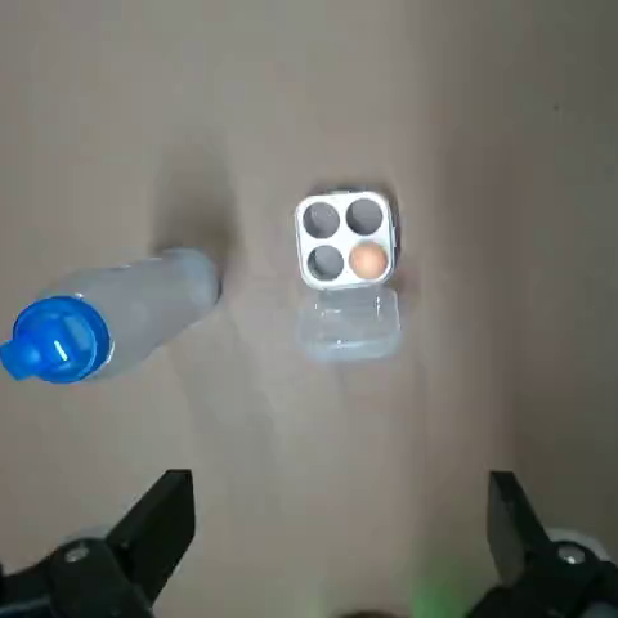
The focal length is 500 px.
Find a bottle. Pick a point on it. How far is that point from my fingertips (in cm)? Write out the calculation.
Where the fingertips would meet: at (343, 478), depth ≈ 15.6 cm
Bottle: at (97, 323), depth ≈ 36.1 cm
Ahead = object depth - fingertip depth = 36.1 - 15.6 = 20.5 cm
Right of the fingertips ≈ -19.1 cm
Down from the fingertips ≈ -4.5 cm
Distance = √(ahead² + right² + down²) = √(20.5² + (-19.1)² + (-4.5)²) = 28.4 cm
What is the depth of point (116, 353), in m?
0.38
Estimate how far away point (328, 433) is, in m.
0.63
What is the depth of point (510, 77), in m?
0.53
